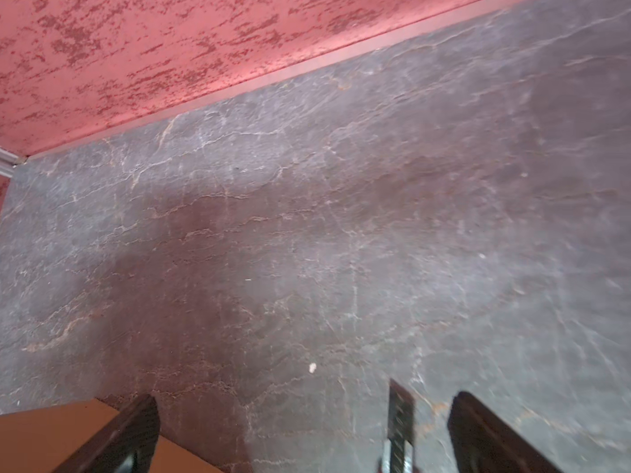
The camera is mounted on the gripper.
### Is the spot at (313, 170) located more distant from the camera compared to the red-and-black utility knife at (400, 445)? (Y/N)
Y

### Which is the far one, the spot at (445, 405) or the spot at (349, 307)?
The spot at (349, 307)

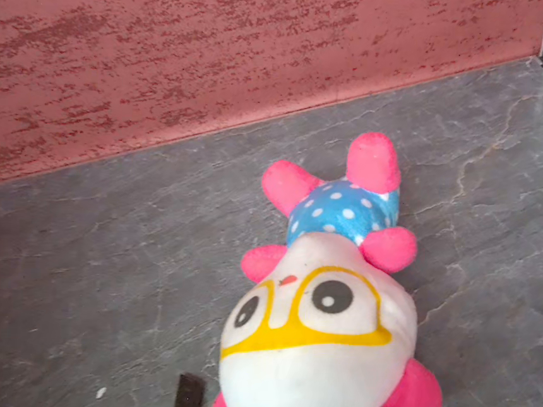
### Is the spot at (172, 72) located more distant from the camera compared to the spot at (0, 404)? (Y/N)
Y

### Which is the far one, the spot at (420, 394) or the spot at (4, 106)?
The spot at (4, 106)

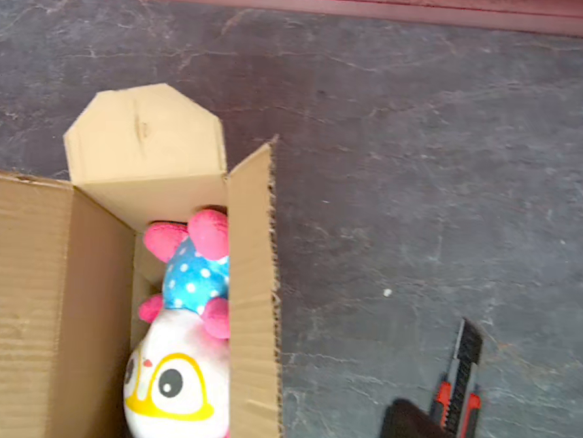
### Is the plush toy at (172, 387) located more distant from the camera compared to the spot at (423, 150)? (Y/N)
N

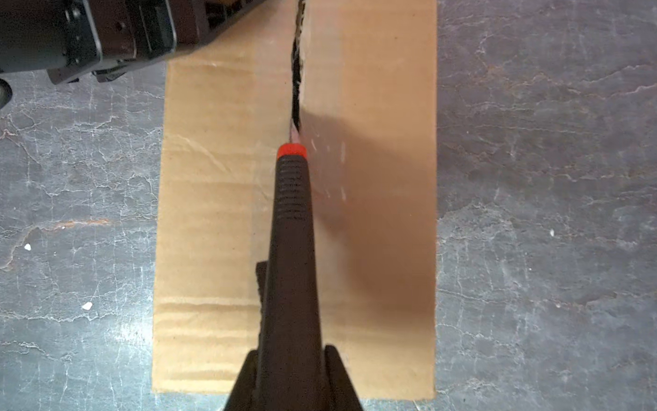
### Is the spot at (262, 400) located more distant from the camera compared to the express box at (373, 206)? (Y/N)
N

